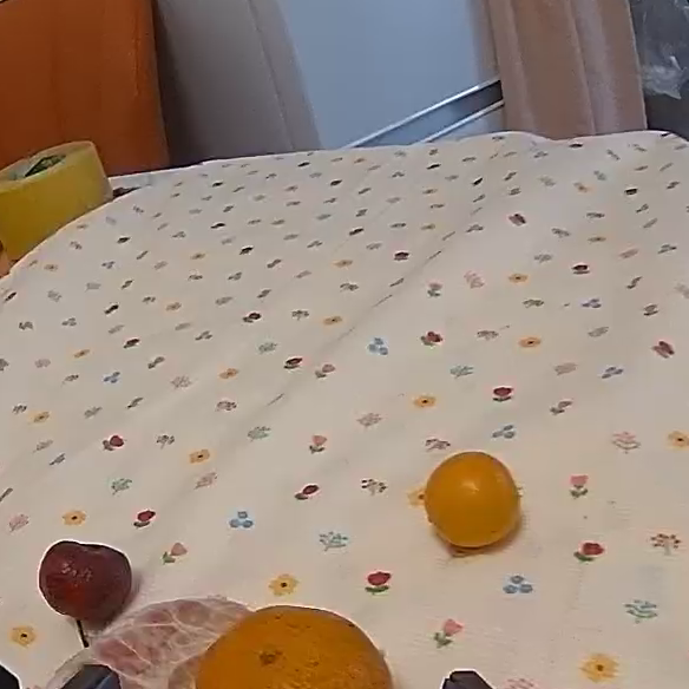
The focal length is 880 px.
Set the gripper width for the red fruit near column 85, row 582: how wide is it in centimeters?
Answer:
3 centimeters
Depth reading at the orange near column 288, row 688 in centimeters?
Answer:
17 centimeters
